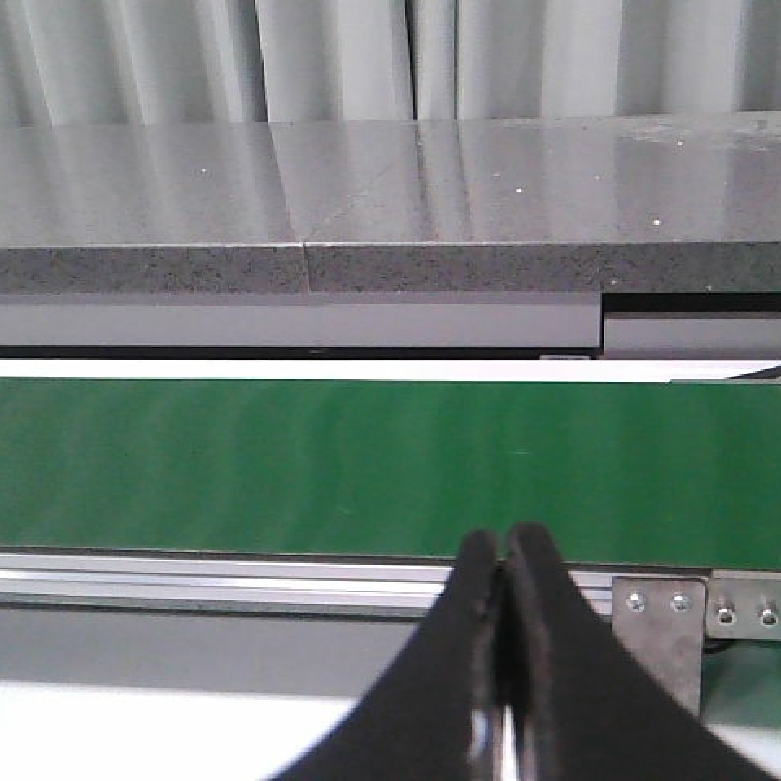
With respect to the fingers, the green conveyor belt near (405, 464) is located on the left.
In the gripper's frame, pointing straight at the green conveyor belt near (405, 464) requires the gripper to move down.
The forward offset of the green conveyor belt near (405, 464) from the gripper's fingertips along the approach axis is 0.23 m.
